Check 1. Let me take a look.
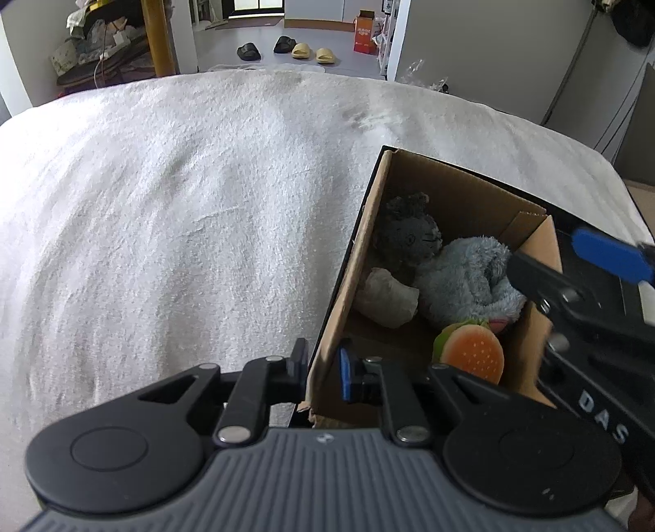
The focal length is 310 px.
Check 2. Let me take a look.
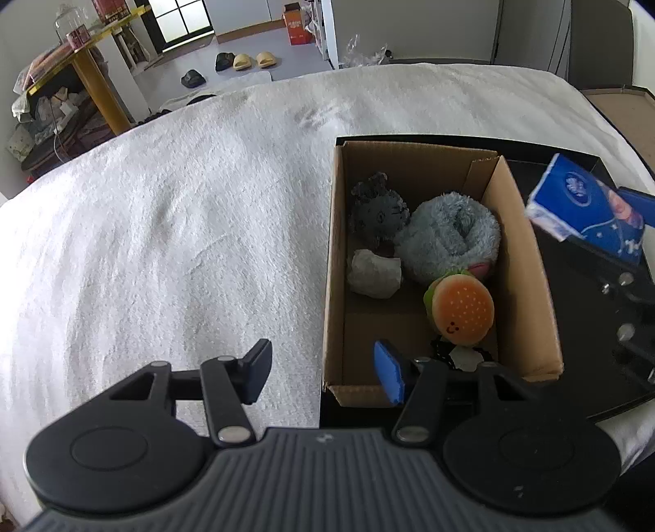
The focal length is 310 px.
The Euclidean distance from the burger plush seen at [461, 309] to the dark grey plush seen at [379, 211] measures 0.11 metres.
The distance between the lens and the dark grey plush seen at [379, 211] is 0.25 metres.
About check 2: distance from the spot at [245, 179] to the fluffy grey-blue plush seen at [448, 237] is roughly 0.26 metres
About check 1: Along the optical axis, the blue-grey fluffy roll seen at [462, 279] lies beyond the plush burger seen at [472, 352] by 0.03 metres.
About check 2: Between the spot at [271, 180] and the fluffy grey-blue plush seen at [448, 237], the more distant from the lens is the spot at [271, 180].
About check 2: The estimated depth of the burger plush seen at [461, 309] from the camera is 0.19 metres.
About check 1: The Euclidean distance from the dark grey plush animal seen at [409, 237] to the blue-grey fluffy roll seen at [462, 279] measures 0.06 metres.
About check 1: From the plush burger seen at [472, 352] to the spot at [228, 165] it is 0.31 metres.
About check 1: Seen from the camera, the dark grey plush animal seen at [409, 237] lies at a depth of 0.23 metres.
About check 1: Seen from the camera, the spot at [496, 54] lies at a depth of 0.94 metres.
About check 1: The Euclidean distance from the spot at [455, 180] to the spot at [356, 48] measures 1.81 metres.
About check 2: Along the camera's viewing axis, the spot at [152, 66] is 1.82 metres out.
